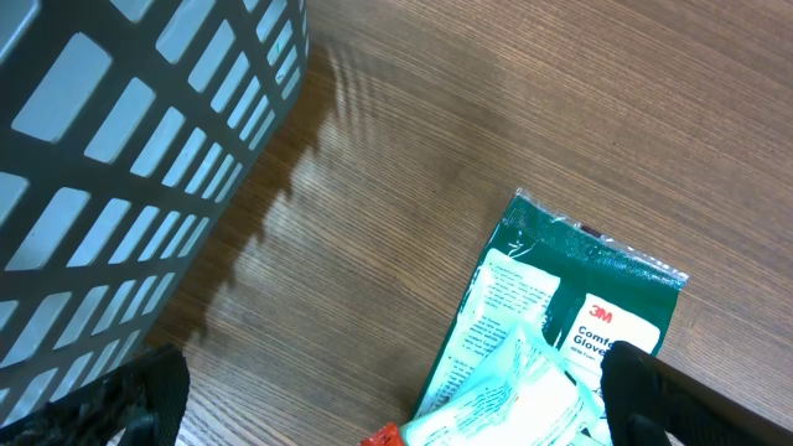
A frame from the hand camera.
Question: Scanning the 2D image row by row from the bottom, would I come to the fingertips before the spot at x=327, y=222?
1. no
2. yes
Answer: 2. yes

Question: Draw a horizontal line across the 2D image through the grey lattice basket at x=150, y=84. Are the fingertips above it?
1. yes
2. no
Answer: 2. no

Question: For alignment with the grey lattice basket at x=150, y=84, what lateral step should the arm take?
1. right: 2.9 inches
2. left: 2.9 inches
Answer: 2. left: 2.9 inches

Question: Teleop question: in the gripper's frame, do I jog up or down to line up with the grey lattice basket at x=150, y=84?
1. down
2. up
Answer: 2. up

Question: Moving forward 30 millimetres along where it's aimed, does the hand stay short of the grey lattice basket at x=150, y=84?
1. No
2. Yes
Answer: 2. Yes

